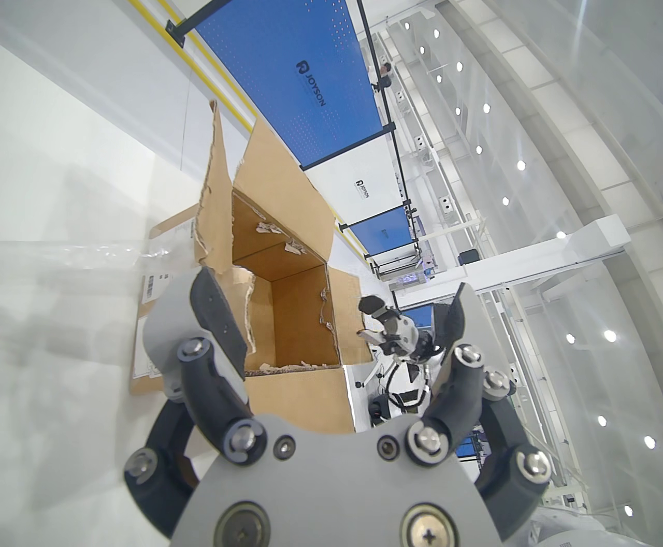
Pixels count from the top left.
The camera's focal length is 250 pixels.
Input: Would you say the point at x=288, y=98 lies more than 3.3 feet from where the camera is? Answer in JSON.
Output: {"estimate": true}
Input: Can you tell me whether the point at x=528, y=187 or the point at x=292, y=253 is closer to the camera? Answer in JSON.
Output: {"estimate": "point at x=292, y=253"}
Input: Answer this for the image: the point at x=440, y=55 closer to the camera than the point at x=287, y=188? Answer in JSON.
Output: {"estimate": false}
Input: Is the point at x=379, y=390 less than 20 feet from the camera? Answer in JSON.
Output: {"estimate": true}
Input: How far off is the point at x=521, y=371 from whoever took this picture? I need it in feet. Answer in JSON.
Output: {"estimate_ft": 21.4}
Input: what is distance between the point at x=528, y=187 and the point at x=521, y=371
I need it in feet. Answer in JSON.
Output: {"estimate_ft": 16.6}
